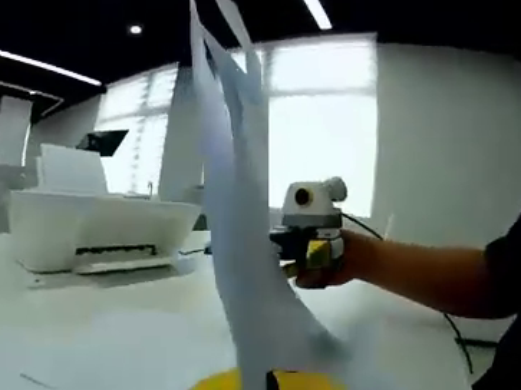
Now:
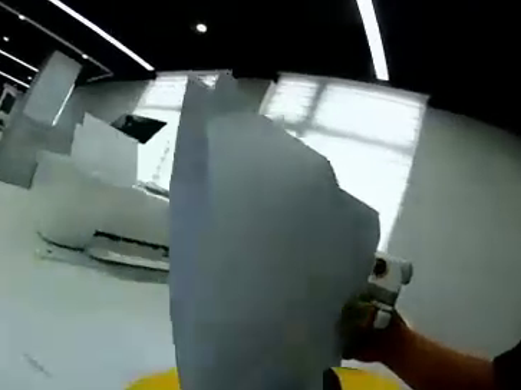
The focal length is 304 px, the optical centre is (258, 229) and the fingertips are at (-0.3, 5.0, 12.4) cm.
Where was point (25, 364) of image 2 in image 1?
[27, 385]
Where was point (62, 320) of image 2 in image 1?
[57, 337]
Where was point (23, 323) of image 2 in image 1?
[20, 350]
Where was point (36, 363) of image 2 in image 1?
[36, 380]
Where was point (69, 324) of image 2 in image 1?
[65, 339]
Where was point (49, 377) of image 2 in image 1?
out of view
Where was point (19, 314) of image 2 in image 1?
[15, 343]
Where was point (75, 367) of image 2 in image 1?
[75, 376]
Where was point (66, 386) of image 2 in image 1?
out of view
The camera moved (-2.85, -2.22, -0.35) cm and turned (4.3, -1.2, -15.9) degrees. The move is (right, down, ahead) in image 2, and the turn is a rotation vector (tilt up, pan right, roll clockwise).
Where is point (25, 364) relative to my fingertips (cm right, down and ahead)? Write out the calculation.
Same point in image 1: (27, 385)
Lens distortion: too large to triangulate
Estimated depth ≈ 16.2 cm
Right of the camera ≈ -17.8 cm
Down from the camera ≈ 10.3 cm
Offset = (right, down, depth) − fingertips = (-17.8, 10.3, 16.2) − (-0.3, 5.0, 12.4) = (-17.5, 5.3, 3.8) cm
If I closed now, would that point be between the fingertips? no
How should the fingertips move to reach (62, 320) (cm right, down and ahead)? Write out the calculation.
Same point in image 1: (57, 337)
Lens distortion: too large to triangulate
Estimated depth ≈ 25.4 cm
Right of the camera ≈ -20.1 cm
Down from the camera ≈ 9.3 cm
Offset = (right, down, depth) − fingertips = (-20.1, 9.3, 25.4) − (-0.3, 5.0, 12.4) = (-19.8, 4.3, 13.0) cm
If I closed now, would that point be between the fingertips? no
